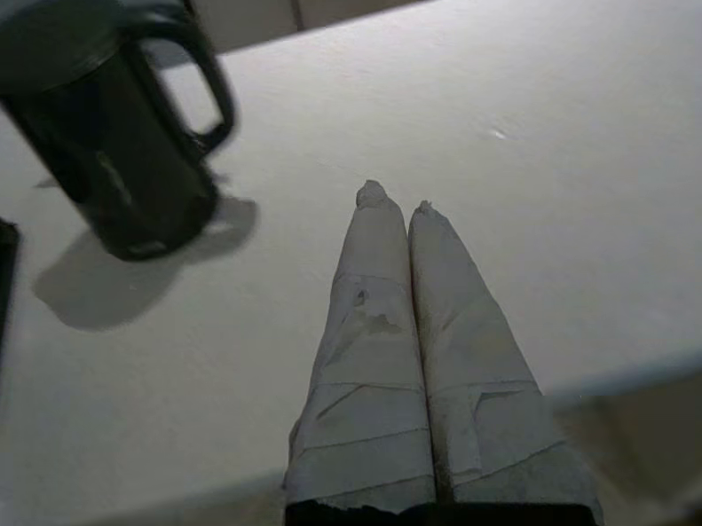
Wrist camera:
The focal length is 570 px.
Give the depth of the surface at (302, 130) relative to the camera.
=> 0.683 metres
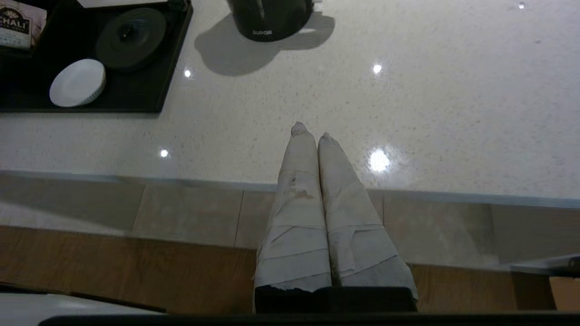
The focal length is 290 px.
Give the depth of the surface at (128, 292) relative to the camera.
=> 1.277 metres
